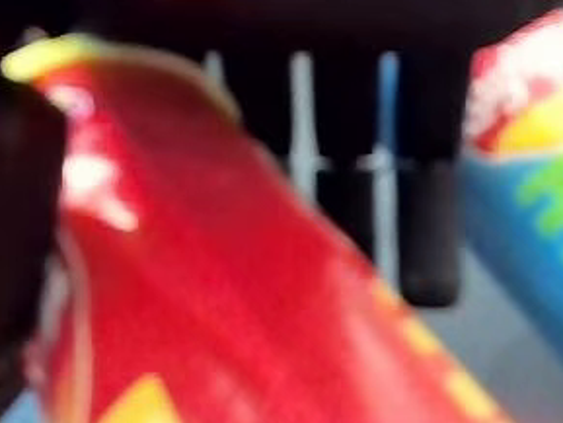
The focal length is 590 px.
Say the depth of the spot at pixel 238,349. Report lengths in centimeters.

It's about 6.7 centimeters away.

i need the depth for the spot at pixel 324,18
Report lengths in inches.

Approximately 2.4 inches.

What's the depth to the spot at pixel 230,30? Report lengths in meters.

Its depth is about 0.070 meters.

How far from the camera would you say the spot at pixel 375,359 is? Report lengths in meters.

Estimated at 0.067 meters.

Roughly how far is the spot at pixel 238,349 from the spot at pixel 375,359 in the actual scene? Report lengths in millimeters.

I get 15 millimeters.

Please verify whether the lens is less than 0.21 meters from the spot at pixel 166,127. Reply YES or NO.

YES

